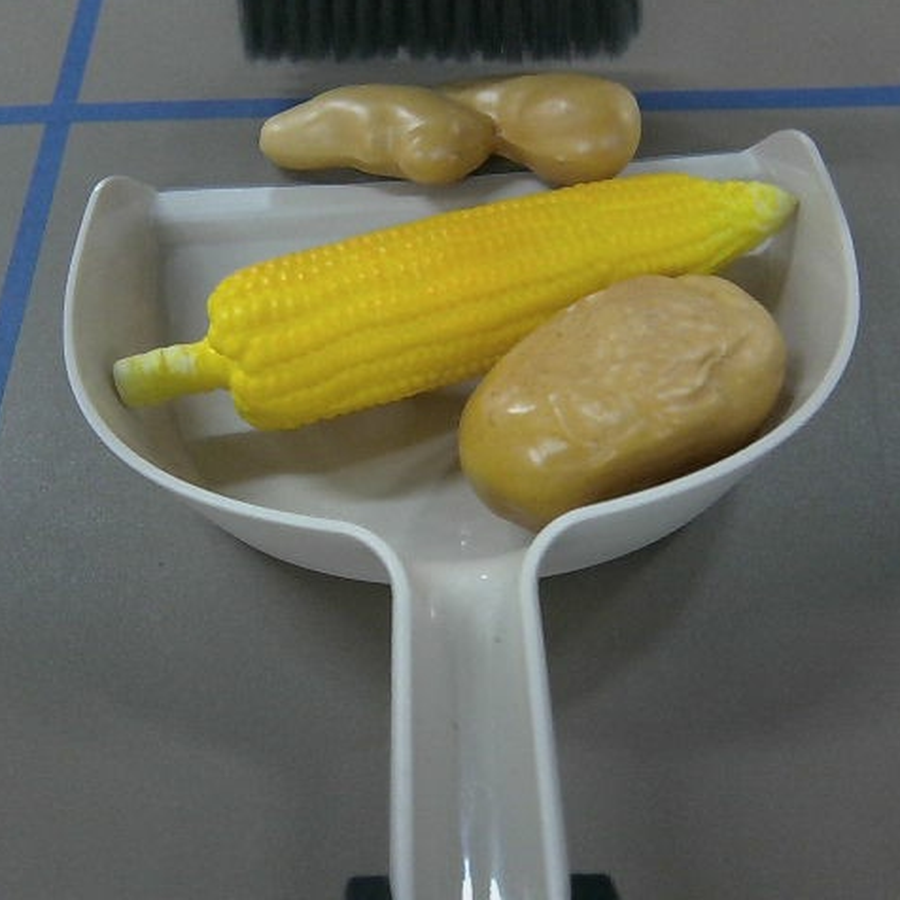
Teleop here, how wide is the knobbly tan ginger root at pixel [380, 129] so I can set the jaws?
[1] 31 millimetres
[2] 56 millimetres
[1] 31 millimetres
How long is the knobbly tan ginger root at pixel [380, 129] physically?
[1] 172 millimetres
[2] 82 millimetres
[2] 82 millimetres
